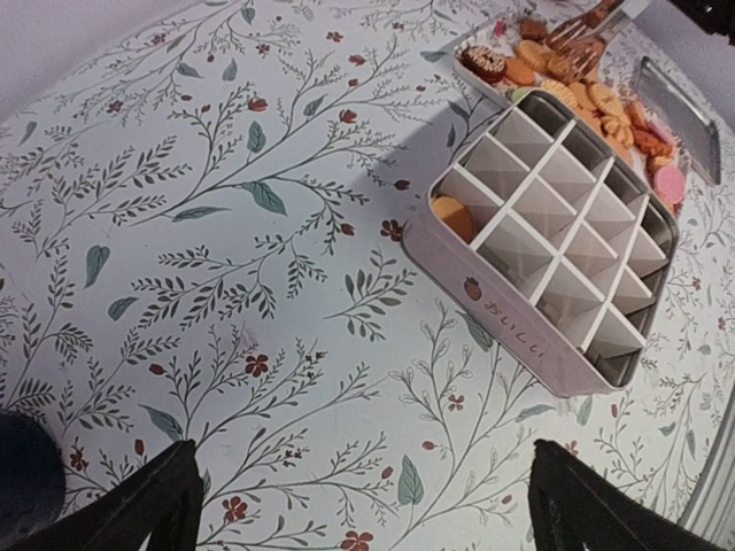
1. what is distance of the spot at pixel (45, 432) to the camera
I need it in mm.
180 millimetres
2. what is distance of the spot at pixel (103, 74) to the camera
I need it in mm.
277 millimetres
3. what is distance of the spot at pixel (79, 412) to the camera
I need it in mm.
192 millimetres
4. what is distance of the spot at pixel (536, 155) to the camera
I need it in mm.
277 millimetres
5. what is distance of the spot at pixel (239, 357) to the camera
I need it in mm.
225 millimetres
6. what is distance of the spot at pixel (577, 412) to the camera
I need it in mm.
249 millimetres
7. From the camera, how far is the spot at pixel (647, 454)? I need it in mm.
247 millimetres
